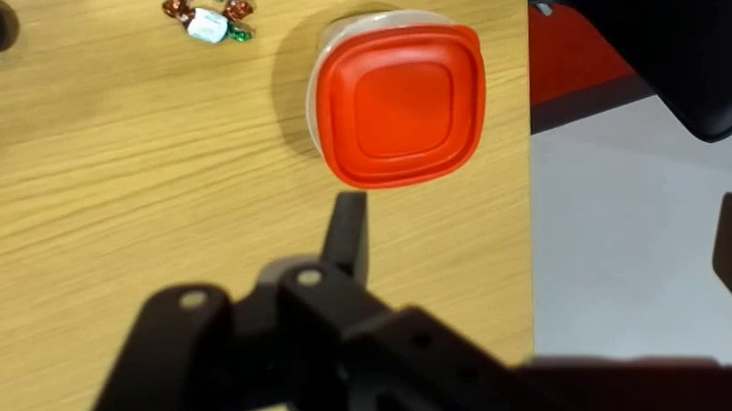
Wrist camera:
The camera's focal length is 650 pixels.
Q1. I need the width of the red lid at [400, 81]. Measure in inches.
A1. That'd be about 4.5 inches.

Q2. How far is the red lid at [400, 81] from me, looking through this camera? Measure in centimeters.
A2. 42.2 centimeters from the camera.

